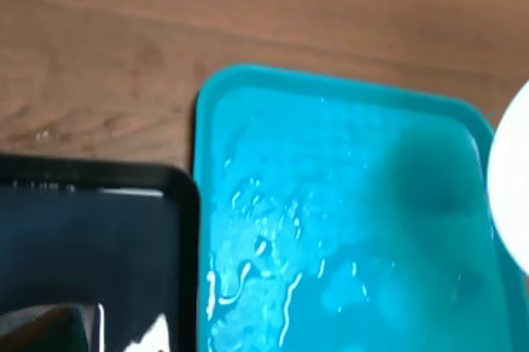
What distance lies between the tray seen at column 337, row 239 and the tips of the gripper?

About 28 centimetres.

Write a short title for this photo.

Wet trays on a wooden surface

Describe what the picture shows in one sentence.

A wet teal tray lies on a brown wooden surface beside a black tray, with part of a white rounded object at the right edge and dark and white shapes at the lower left.

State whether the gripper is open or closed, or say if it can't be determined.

Can't be determined

